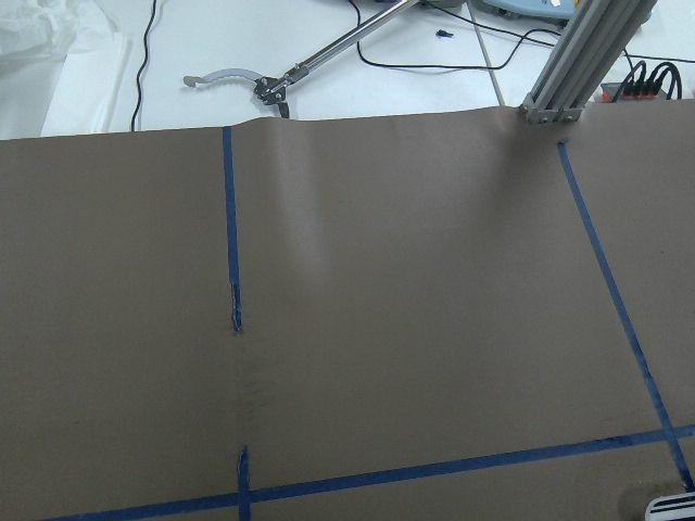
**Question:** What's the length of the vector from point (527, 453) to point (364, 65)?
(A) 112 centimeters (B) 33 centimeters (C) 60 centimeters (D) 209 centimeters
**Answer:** C

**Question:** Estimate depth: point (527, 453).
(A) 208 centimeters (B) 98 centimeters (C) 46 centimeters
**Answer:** C

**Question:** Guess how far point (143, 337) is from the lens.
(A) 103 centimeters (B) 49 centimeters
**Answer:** B

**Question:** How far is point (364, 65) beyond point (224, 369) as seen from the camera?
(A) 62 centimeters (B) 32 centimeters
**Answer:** B

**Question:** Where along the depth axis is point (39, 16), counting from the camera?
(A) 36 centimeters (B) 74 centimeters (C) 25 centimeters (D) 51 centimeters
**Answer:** B

